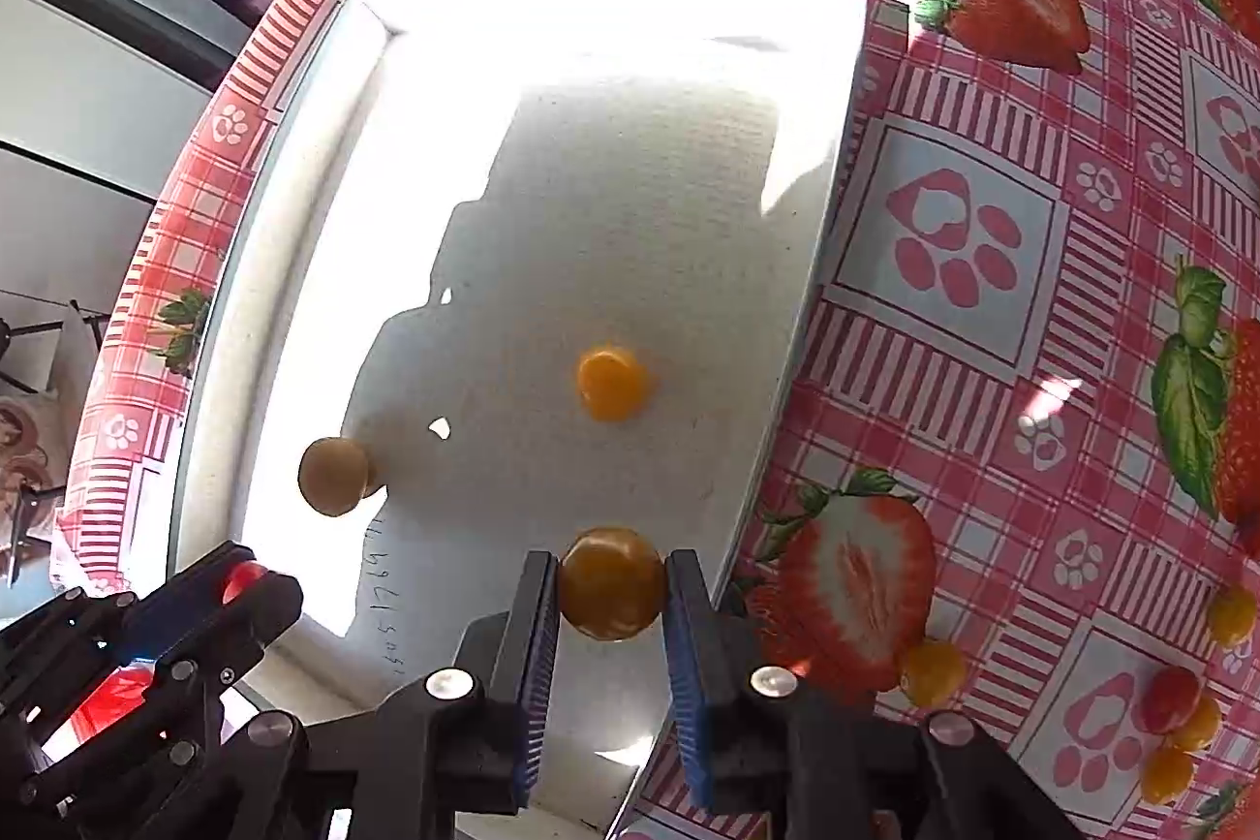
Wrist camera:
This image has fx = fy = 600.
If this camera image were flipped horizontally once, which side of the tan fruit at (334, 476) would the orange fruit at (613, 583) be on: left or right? left
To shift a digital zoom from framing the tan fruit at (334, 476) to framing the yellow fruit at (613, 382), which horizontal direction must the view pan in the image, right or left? right
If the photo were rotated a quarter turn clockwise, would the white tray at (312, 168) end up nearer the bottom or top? top
